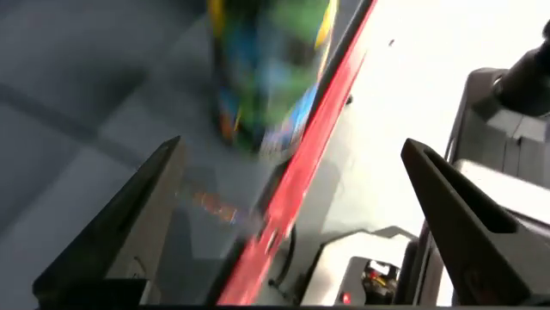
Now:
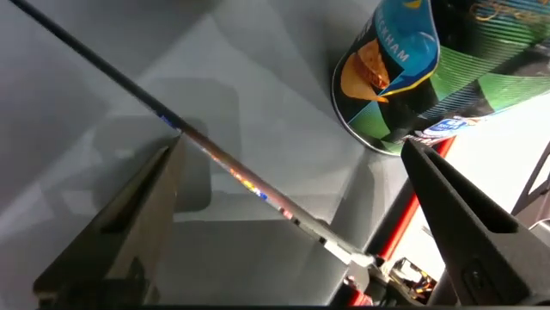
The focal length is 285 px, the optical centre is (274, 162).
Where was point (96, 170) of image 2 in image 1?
[73, 198]
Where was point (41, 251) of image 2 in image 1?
[42, 252]
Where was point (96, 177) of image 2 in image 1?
[74, 203]
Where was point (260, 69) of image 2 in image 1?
[175, 120]
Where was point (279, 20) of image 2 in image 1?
[185, 88]
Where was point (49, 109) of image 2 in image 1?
[41, 167]
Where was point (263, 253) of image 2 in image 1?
[185, 231]
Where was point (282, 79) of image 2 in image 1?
[189, 123]
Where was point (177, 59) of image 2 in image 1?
[120, 124]
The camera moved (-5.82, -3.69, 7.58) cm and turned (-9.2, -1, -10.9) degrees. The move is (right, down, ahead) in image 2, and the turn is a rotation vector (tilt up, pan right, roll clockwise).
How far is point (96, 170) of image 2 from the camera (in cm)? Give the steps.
Same point in image 1: (73, 198)
Lens distortion: small
Without the rotation = (73, 198) rotated by (9.2, 1, 10.9) degrees = (81, 114)
Disparity in y = 114 - 170 = -56 px
Pixels from centre = 114 - 162 = -48 px
Depth = (focal length · move down - pixels from centre · move ahead) / disparity = (285 · (-3.69) - (-48) · 7.58) / (-56) = (-1051.65 - (-363.84)) / (-56) = -687.81 / (-56) = 12.3 cm
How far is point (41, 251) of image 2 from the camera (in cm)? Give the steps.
Same point in image 1: (42, 252)
Lens distortion: small
Without the rotation = (42, 252) rotated by (9.2, 1, 10.9) degrees = (48, 160)
Disparity in y = 160 - 251 = -91 px
Pixels from centre = 160 - 162 = -2 px
Depth = (focal length · move down - pixels from centre · move ahead) / disparity = (285 · (-3.69) - (-2) · 7.58) / (-91) = (-1051.65 - (-15.16)) / (-91) = -1036.49 / (-91) = 11.4 cm
